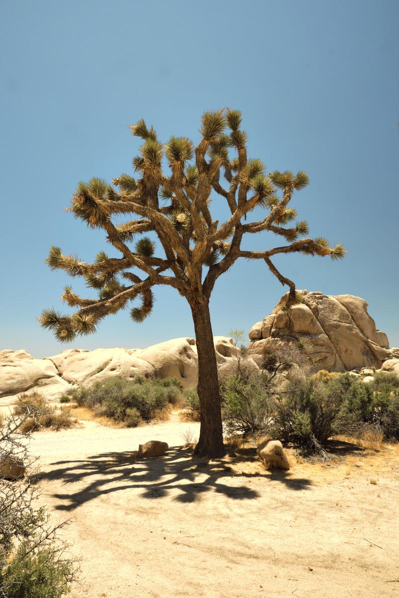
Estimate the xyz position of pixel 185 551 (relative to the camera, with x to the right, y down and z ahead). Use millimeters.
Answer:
(-150, 2764, 3746)

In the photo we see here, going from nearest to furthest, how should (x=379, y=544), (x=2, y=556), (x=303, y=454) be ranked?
(x=2, y=556)
(x=379, y=544)
(x=303, y=454)

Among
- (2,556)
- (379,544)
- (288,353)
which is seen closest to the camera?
(2,556)

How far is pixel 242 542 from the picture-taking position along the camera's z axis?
12.8 feet

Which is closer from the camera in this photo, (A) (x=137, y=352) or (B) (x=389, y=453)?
(B) (x=389, y=453)

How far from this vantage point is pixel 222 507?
4.94 metres

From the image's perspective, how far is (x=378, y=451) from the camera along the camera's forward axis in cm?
768

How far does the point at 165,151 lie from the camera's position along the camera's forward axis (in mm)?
7574

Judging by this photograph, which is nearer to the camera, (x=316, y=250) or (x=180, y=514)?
(x=180, y=514)

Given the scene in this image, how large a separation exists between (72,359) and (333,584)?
20.3 metres

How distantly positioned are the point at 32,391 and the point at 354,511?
16727 mm

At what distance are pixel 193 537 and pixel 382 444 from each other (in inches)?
233

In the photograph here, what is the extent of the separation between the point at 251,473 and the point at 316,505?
5.47ft

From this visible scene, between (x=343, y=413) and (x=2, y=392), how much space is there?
634 inches

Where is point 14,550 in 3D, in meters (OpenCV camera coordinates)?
(-1.87, 2.55, 3.46)

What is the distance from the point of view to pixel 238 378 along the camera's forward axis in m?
11.1

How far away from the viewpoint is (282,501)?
200 inches

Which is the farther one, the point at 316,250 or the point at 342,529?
the point at 316,250

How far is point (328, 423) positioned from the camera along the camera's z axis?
306 inches

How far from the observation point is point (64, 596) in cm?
292

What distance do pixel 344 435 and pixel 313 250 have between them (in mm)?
4895

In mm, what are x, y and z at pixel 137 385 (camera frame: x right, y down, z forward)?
(-2724, 3818, 15016)

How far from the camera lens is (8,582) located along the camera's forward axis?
7.74ft
